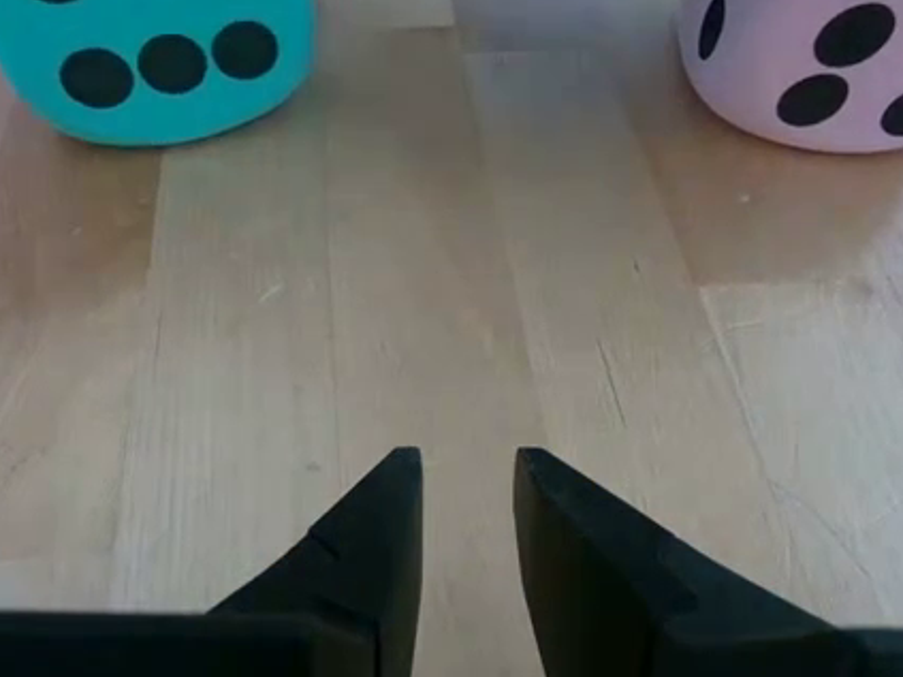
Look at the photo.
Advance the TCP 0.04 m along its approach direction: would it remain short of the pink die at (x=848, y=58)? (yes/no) yes
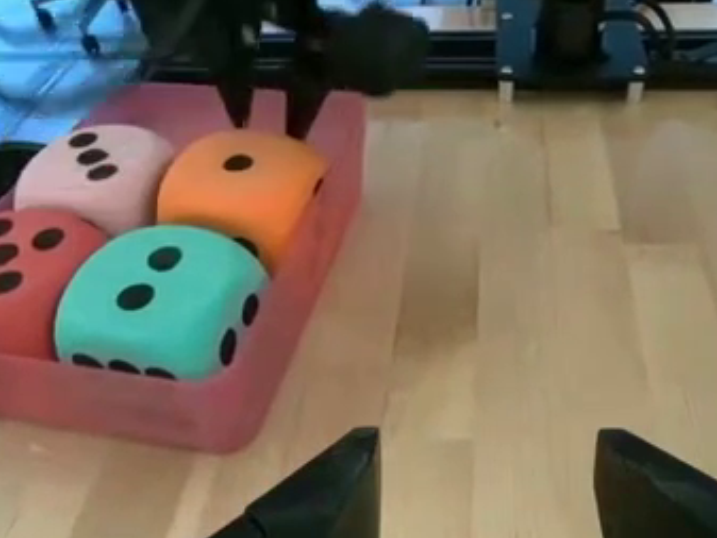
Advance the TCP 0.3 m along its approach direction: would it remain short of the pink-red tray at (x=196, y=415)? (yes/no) no
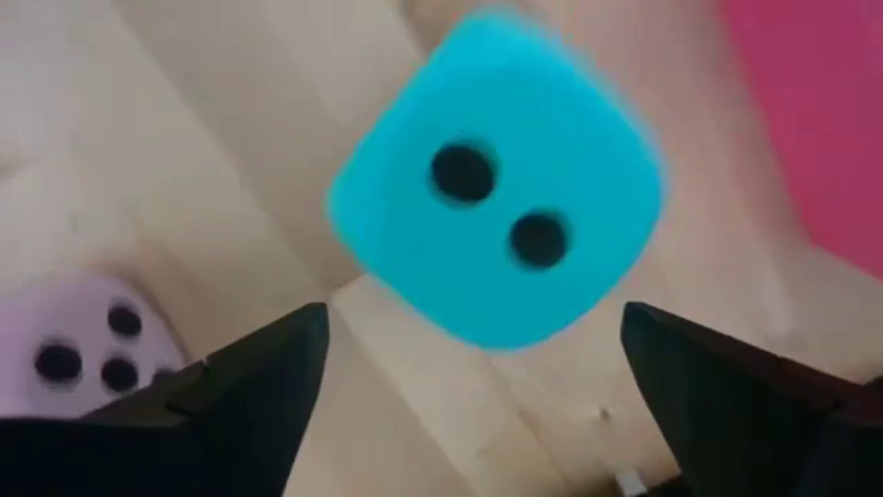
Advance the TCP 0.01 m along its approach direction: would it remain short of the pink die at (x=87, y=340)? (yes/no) yes
